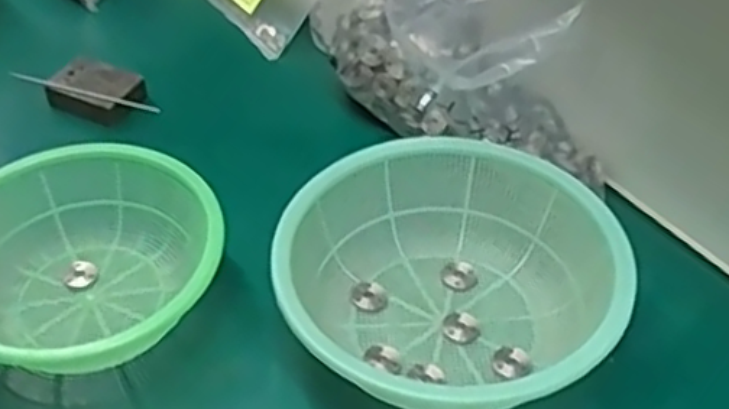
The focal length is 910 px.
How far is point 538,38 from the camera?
513 mm

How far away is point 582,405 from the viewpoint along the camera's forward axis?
523 millimetres

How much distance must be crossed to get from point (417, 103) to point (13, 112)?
31.4 centimetres

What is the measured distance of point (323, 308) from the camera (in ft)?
1.761

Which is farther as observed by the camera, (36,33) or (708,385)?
(36,33)

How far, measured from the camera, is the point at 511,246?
1.869 feet

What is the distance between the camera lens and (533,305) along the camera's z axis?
0.547 meters

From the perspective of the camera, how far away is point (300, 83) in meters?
0.728

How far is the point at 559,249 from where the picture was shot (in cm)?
55.3

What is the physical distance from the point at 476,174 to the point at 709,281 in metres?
0.149

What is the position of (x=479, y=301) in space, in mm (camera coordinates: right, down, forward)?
(69, 58, 550)

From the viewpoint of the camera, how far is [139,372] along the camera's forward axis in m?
0.521

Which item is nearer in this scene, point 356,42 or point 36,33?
point 356,42

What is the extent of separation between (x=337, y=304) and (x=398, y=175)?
89 mm

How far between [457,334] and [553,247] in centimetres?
8.2

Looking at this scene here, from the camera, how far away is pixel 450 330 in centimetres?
53.0

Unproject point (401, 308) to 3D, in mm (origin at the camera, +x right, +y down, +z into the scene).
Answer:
(22, 62, 547)

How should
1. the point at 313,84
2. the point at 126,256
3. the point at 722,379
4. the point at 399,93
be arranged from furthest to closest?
1. the point at 313,84
2. the point at 399,93
3. the point at 126,256
4. the point at 722,379

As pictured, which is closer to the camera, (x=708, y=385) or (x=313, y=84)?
(x=708, y=385)

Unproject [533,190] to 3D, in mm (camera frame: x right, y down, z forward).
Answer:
(102, -9, 560)

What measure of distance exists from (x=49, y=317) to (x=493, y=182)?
0.926 feet

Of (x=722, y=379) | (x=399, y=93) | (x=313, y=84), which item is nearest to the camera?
(x=722, y=379)

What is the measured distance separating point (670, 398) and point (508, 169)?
16.2cm
